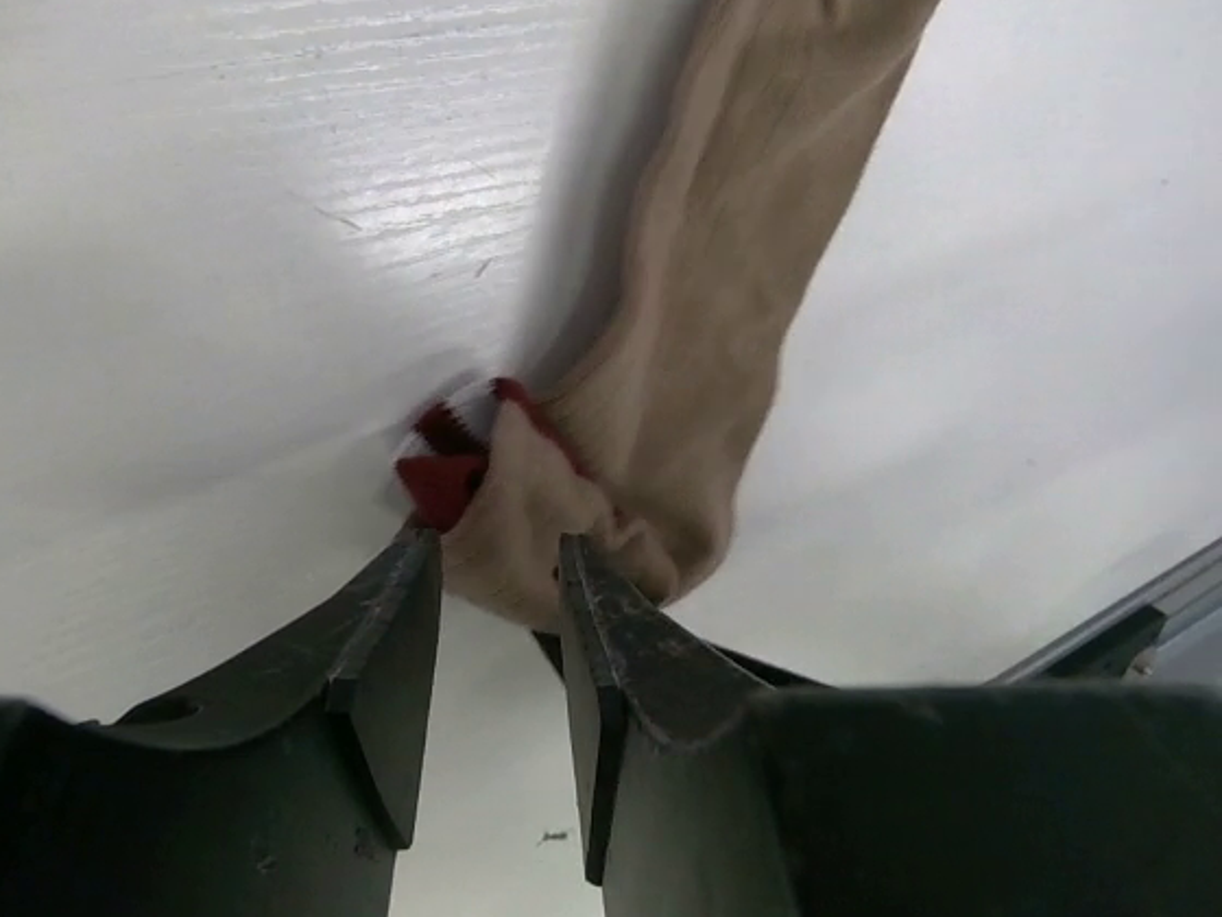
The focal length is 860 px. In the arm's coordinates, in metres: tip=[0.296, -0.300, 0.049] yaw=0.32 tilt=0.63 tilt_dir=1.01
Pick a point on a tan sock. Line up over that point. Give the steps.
Tan sock: at (821, 5)
Going straight down, the gripper lands at: (422, 464)
Offset right in the image ≈ 0.090 m
Offset up in the image ≈ 0.082 m
Image right, in the arm's axes = (cos(yaw), sin(yaw)) = (cos(0.32), sin(0.32)) = (0.949, 0.315)
Image up, in the arm's axes = (-sin(yaw), cos(yaw)) = (-0.315, 0.949)
Move = offset right × image right + offset up × image up = 0.090 × (0.949, 0.315) + 0.082 × (-0.315, 0.949) = (0.060, 0.106) m
New position = tip + move = (0.296, -0.300) + (0.060, 0.106) = (0.356, -0.194) m
Distance to move = √(0.060² + 0.106²) = 0.122 m
Already lined up (within 0.02 m)? 0.122 ≥ 0.02, so no
